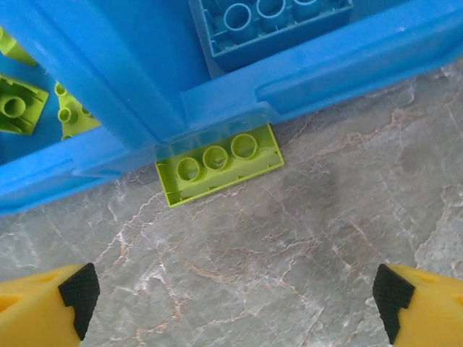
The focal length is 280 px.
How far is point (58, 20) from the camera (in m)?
0.066
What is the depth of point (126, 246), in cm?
16.9
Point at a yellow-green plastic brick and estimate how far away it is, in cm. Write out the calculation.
Pixel: (201, 171)
Opposite edges: (162, 185), (277, 146)
Apparent span = √((277 - 162)² + (185 - 146)²) = 121 px
Actual span ≈ 6.4 cm
Distance = focal length × actual span / apparent span = 280 × 6.4 / 121 = 14.8 cm
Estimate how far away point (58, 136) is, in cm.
18.1
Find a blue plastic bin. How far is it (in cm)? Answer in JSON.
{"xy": [127, 57], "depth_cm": 7.6}
